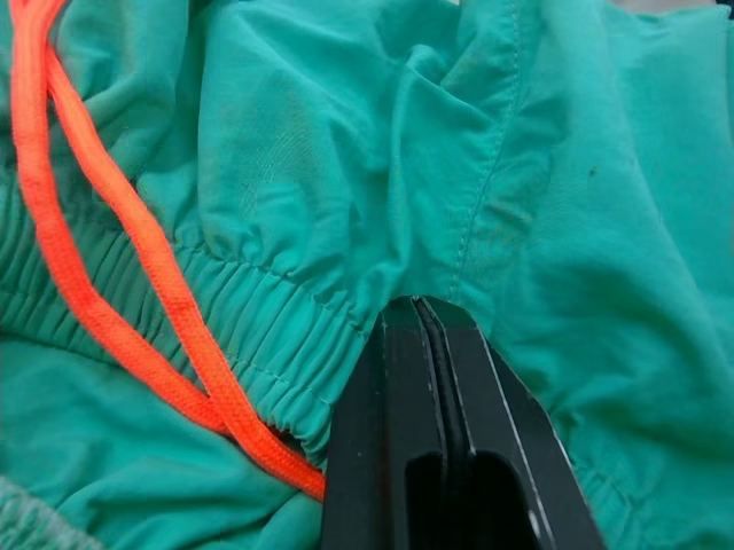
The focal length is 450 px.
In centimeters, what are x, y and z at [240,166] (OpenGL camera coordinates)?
(-2.6, 2.2, -9.3)

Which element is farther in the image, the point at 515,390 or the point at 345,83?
the point at 345,83

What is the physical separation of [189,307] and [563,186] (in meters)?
0.078

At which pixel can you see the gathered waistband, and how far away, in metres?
(247, 305), 0.084 metres

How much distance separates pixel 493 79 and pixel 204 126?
66mm

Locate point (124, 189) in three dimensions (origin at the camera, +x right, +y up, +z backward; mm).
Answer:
(-46, 16, -84)

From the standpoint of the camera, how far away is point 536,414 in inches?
2.49

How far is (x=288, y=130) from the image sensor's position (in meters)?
0.095

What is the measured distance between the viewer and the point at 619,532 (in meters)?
0.081

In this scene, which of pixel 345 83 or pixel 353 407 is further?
pixel 345 83

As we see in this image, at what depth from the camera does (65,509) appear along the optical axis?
0.230ft

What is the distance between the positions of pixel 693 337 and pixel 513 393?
42mm

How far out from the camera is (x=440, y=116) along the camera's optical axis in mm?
104

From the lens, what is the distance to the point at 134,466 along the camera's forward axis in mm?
75

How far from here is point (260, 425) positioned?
0.077m

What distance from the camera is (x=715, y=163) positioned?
0.313 feet

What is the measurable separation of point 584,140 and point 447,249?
0.120 feet
